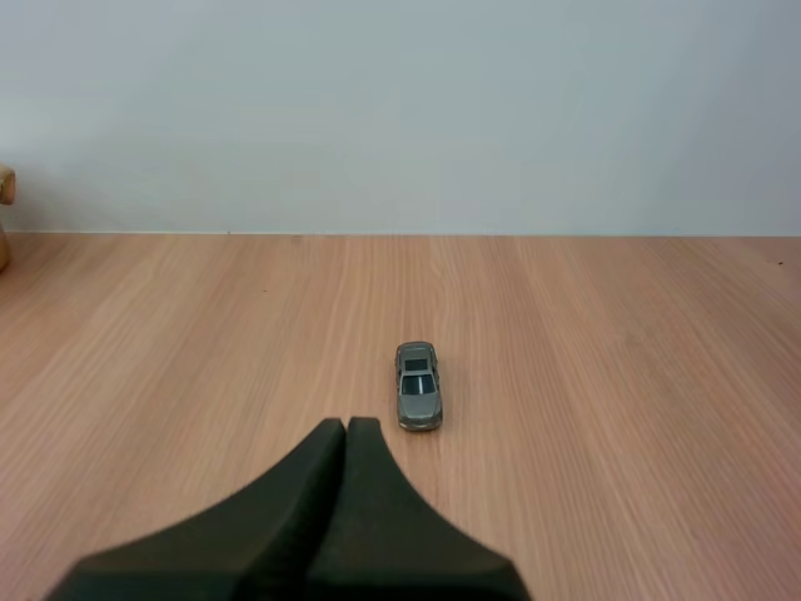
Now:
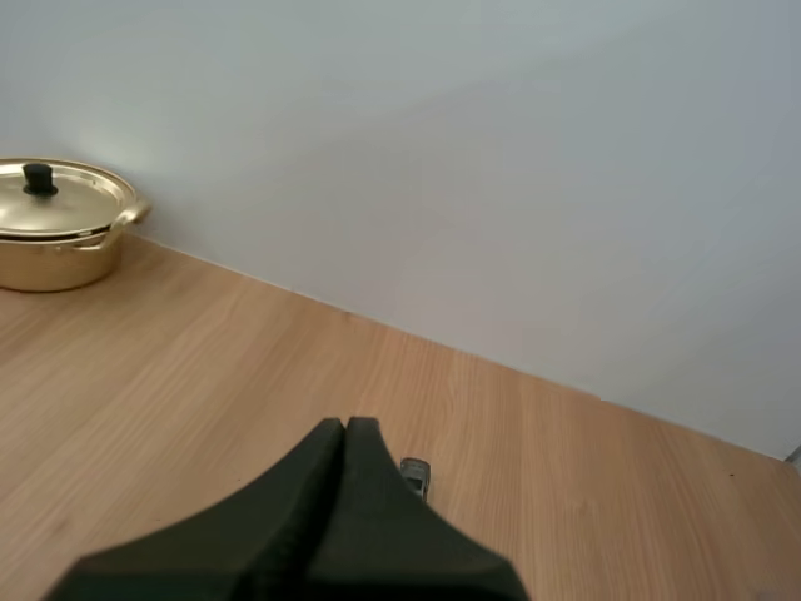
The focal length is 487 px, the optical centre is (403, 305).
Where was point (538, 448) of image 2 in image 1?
[556, 298]
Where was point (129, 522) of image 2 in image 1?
[61, 516]
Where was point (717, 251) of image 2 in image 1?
out of view
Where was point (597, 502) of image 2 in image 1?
[643, 329]
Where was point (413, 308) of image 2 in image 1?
[366, 203]
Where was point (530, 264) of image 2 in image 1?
[477, 97]
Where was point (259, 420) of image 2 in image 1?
[213, 361]
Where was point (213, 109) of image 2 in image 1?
[43, 31]
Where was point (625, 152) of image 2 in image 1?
out of view
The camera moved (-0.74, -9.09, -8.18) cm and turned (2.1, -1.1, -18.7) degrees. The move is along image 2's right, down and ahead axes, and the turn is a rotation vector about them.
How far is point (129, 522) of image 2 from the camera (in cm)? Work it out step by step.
Match in image 1: (61, 516)
Lens distortion: small
With the camera's turn undone = (61, 516) rotated by (-2.1, 1.1, 18.7) degrees = (19, 414)
Parallax in x = 19 − 129 = -110 px
Pixels from centre = 19 − 403 = -384 px
Depth = (focal length × move right − pixels from centre × move ahead) ÷ parallax = (487 × (-0.74) − (-384) × (-8.18)) ÷ (-110) = (-360.38 − 3141.12) ÷ (-110) = -3501.5 ÷ (-110) = 31.8 cm
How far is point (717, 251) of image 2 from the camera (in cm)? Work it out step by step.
Match in image 1: out of view, so can't triangulate
Depth by eye ≈ 45.3 cm
